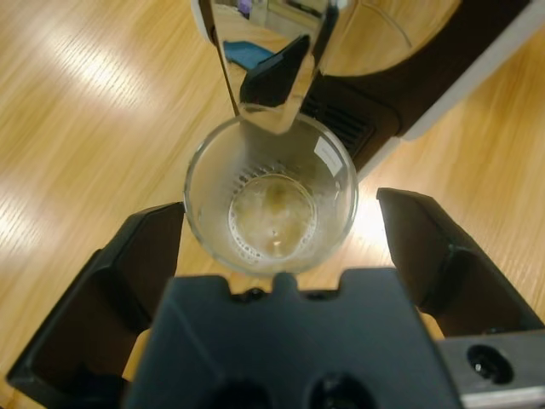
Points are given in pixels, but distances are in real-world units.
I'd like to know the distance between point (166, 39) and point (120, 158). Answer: approximately 0.125 meters
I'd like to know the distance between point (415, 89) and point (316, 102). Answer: approximately 0.039 meters
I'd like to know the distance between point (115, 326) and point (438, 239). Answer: approximately 0.103 meters
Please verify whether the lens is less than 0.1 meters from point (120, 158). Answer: no
